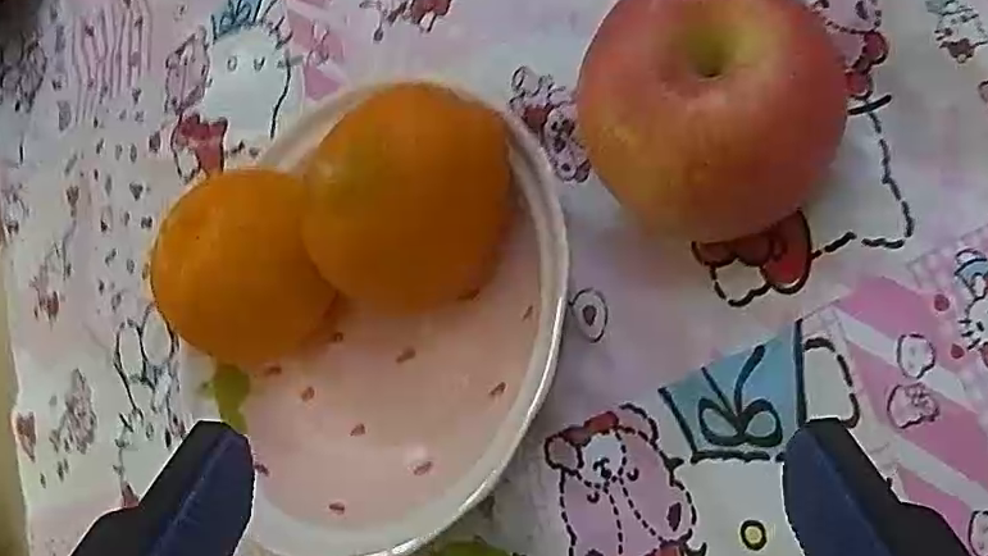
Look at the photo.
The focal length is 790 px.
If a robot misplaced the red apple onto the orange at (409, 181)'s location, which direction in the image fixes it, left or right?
right
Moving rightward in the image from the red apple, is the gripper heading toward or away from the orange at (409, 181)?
away from
